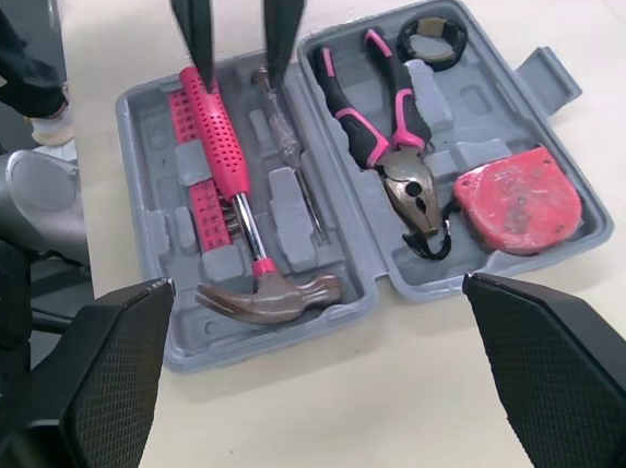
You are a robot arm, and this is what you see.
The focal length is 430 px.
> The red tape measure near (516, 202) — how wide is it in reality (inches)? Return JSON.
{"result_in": 2.3}
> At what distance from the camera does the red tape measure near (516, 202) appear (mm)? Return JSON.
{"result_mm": 222}
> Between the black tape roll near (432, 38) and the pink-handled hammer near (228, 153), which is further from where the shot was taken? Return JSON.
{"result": "black tape roll"}
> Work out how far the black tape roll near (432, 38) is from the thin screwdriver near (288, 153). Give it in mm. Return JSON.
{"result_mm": 134}
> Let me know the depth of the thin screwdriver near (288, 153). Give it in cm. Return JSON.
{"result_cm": 25.7}
